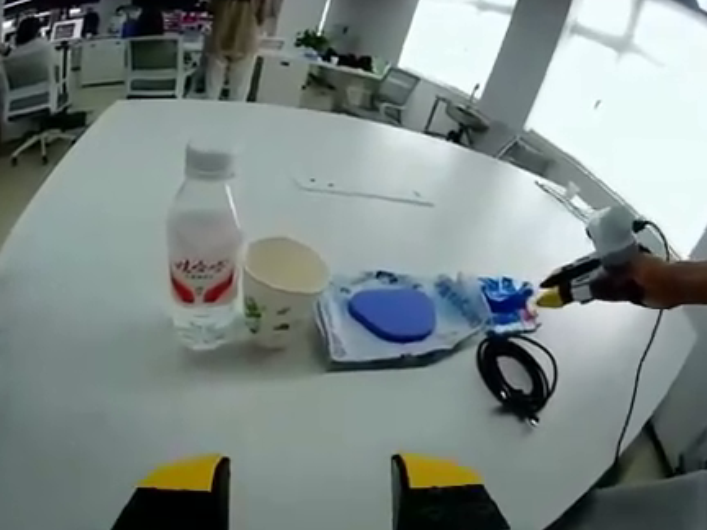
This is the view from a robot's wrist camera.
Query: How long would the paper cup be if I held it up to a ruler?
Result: about 9.6 centimetres
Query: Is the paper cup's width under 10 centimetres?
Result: yes
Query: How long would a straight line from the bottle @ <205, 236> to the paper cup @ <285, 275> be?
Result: about 10.7 centimetres
